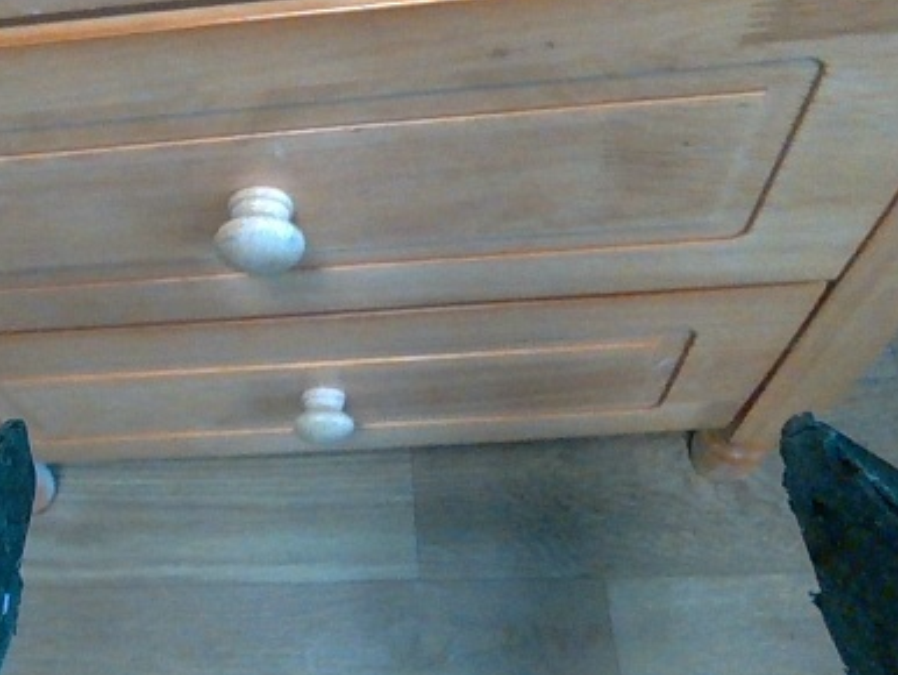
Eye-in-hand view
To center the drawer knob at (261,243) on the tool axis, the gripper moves 2.4 centimetres to the left and 5.9 centimetres down.
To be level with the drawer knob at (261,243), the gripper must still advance 14.4 centimetres.
